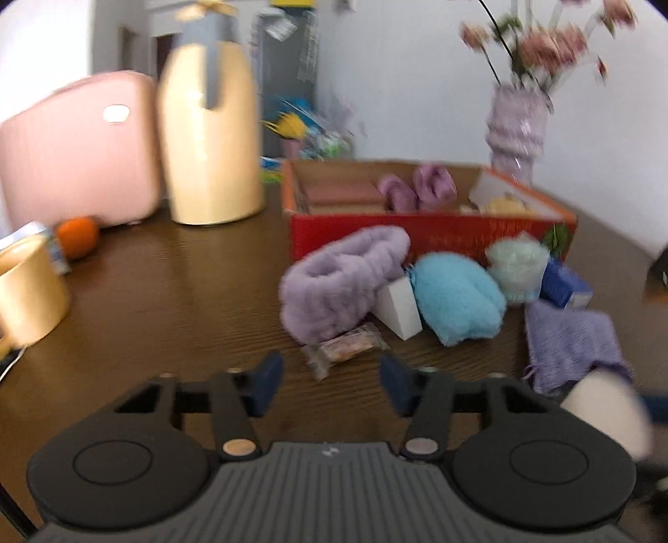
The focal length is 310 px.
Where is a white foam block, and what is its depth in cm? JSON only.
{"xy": [398, 307], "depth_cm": 22.0}
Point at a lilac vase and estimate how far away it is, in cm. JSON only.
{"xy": [518, 133], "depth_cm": 49.2}
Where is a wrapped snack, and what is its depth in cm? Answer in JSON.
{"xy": [344, 348], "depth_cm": 20.2}
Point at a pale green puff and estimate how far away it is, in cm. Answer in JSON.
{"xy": [518, 262], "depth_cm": 23.3}
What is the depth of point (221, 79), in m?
0.297
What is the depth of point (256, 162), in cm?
39.8
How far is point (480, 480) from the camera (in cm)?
4.6
